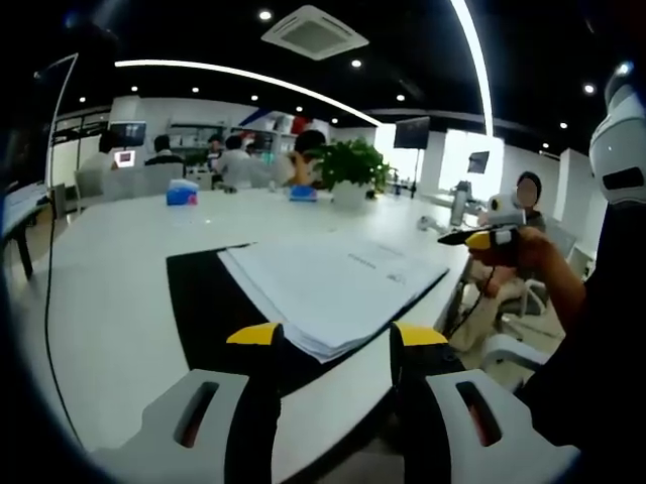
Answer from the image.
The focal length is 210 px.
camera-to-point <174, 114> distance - 3.25 m.
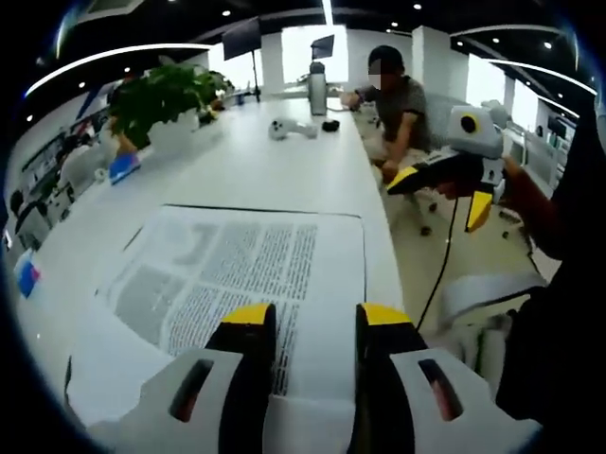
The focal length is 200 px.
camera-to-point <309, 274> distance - 0.16 m.
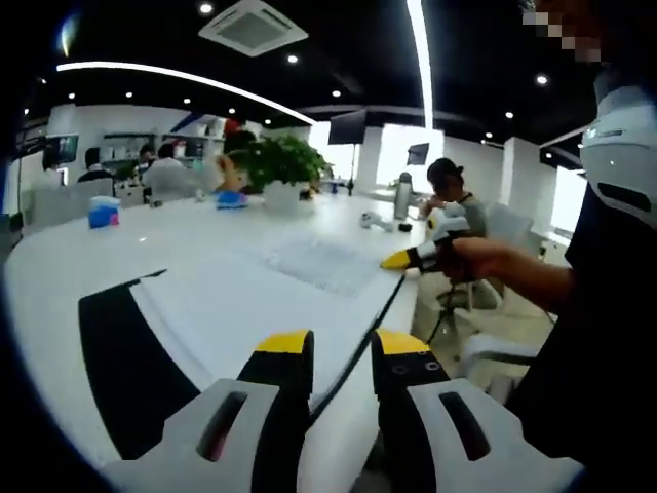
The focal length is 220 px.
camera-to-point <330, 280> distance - 0.32 m.
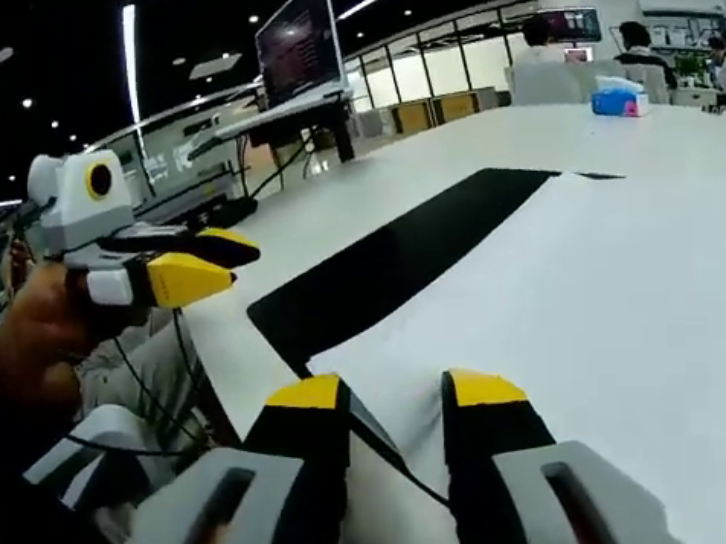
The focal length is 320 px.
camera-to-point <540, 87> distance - 0.92 m.
